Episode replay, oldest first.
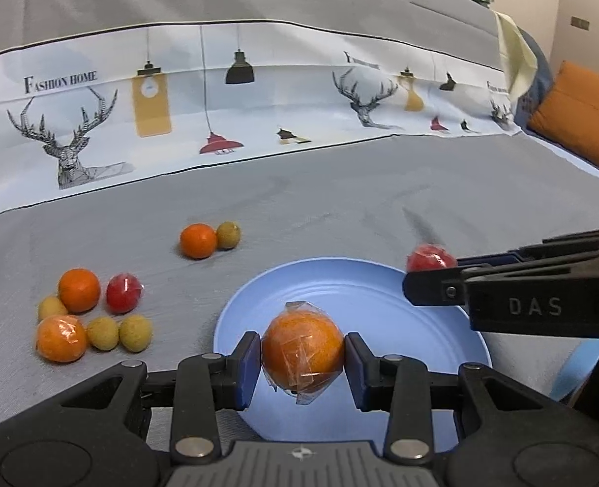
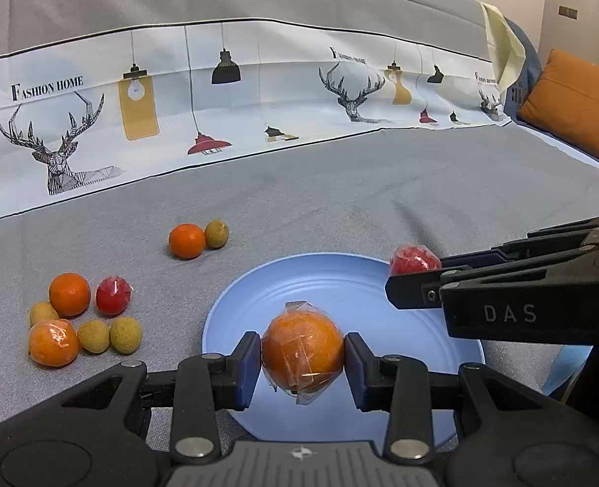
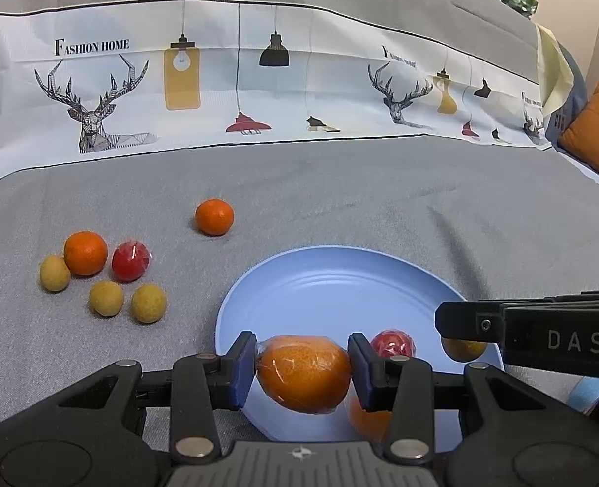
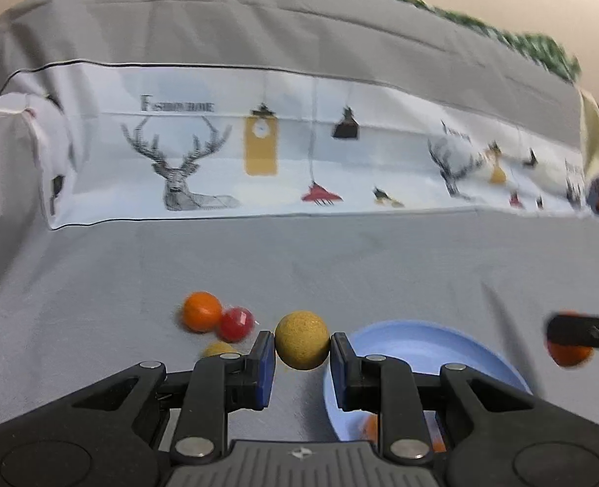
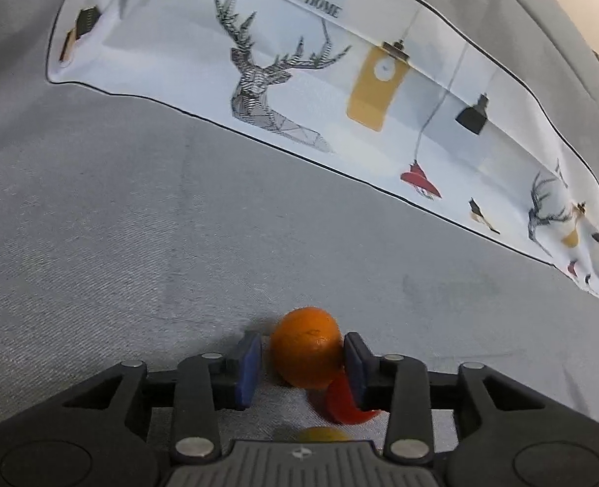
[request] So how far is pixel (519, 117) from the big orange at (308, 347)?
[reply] 57.5cm.
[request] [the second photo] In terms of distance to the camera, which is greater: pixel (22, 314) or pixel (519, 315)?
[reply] Pixel (22, 314).
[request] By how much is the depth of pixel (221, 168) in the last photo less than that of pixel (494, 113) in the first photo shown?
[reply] 77.1cm.
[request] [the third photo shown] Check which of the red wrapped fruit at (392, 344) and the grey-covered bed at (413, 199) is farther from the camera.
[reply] The grey-covered bed.
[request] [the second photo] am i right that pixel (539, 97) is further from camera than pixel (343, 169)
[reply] Yes.
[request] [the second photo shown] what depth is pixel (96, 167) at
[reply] 50.8cm.
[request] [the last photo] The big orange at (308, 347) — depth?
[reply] 14.2cm.
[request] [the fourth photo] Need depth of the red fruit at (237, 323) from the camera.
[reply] 32.4cm.
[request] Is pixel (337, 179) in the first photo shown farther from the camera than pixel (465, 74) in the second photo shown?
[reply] No.
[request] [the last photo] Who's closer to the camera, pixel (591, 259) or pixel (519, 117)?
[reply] Pixel (519, 117).
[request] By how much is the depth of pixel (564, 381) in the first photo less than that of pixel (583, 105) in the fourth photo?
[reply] 73.5cm.
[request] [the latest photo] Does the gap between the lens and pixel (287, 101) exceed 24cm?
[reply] Yes.
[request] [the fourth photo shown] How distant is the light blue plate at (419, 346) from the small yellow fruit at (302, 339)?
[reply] 24.7cm.
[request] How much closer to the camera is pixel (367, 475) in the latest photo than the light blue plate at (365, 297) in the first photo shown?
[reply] 26.2cm.
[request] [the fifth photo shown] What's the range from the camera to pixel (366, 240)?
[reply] 30.6cm.
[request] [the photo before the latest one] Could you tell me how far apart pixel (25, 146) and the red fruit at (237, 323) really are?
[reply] 34.1cm.
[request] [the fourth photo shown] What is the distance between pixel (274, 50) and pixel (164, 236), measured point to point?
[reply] 39.3cm.
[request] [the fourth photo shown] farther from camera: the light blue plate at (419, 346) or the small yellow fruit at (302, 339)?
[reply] The light blue plate.
